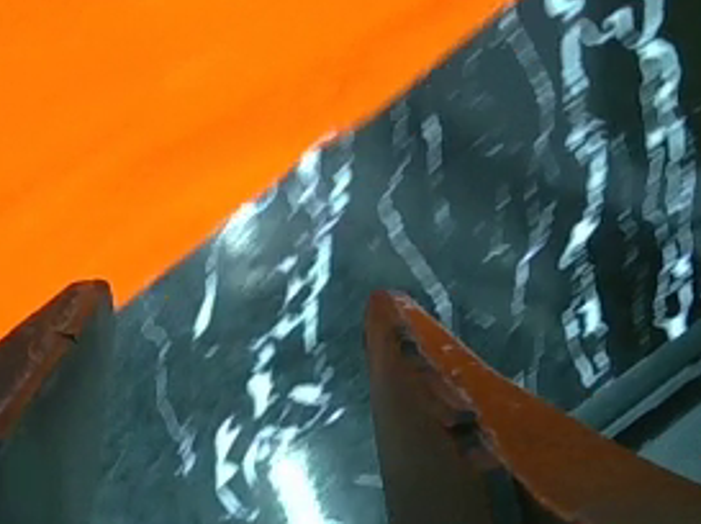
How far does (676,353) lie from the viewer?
0.492m

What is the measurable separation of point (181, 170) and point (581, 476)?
210mm

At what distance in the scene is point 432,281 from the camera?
1.202ft

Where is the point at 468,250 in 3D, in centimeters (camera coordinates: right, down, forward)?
(4.3, -0.5, 37.5)

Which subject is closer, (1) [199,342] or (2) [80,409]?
(2) [80,409]

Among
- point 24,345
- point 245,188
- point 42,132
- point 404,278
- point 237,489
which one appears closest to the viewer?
point 24,345

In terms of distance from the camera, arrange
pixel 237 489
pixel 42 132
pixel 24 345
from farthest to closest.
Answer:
pixel 237 489 → pixel 42 132 → pixel 24 345

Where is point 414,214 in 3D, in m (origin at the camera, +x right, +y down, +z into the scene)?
(0.022, -0.017, 0.351)

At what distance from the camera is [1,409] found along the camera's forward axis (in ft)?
0.305

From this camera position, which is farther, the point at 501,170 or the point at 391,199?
the point at 501,170

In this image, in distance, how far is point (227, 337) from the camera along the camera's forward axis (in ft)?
1.021

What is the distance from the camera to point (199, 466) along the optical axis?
0.316m

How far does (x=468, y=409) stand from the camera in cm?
9.9

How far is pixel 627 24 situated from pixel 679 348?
16.7 centimetres

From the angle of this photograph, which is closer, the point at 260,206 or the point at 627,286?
the point at 260,206

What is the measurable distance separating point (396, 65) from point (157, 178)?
92 mm

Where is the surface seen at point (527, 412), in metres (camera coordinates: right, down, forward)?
(0.017, 0.014, 0.100)

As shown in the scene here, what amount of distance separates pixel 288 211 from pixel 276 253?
0.044ft

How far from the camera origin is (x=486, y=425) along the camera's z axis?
96 millimetres

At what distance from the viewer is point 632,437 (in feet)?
1.596

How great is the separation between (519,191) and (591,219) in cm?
4.9

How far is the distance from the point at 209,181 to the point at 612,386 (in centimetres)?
24.8

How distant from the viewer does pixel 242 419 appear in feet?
1.062
